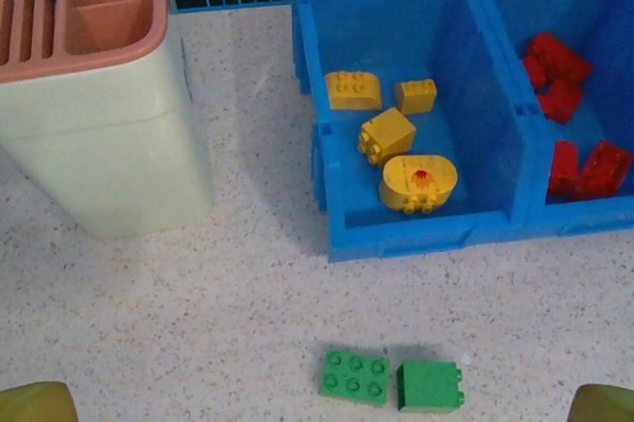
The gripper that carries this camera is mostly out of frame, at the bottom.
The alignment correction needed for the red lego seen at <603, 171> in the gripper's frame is 25 centimetres to the right and 8 centimetres down.
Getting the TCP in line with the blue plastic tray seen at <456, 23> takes 12 centimetres to the right and 3 centimetres up.
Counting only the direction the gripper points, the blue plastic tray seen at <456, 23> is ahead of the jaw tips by 41 centimetres.
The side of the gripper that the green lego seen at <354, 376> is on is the right.
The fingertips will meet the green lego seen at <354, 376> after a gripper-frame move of 3 centimetres to the right, 19 centimetres down and 21 centimetres forward.
